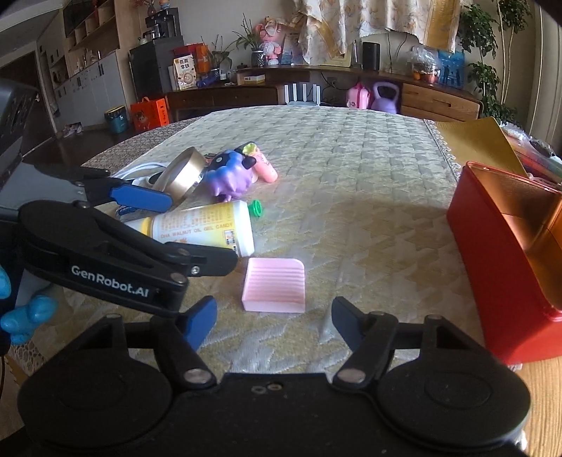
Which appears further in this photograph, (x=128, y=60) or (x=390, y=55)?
(x=128, y=60)

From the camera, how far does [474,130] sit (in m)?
0.423

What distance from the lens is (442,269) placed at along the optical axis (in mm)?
191

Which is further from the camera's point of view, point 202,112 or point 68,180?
point 202,112

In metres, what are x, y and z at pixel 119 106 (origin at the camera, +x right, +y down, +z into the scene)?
(-1.778, -1.522, 2.315)

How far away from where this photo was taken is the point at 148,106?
6.648 feet

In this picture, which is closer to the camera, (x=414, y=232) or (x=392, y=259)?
(x=392, y=259)

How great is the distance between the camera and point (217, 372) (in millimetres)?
144

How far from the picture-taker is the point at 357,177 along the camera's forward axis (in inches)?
12.12

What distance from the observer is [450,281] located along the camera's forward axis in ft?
0.593

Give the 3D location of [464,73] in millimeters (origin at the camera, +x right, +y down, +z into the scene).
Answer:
(1273, -1125, 1147)

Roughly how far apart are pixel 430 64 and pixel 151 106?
7.493ft

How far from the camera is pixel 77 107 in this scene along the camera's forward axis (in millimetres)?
2823

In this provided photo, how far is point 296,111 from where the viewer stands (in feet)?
1.762

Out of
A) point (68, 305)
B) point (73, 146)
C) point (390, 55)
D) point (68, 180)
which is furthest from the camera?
point (73, 146)

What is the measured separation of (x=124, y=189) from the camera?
0.186 m

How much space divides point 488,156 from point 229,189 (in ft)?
1.616

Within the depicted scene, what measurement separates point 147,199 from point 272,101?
179.1cm

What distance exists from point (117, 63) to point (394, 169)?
3.137 meters

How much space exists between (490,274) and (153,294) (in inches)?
8.40

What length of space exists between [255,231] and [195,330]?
15.3 cm

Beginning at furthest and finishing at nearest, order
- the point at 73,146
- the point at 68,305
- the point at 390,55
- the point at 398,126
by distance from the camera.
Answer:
the point at 73,146 > the point at 390,55 > the point at 398,126 > the point at 68,305

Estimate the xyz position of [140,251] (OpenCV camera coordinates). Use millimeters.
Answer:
(-64, 6, 113)
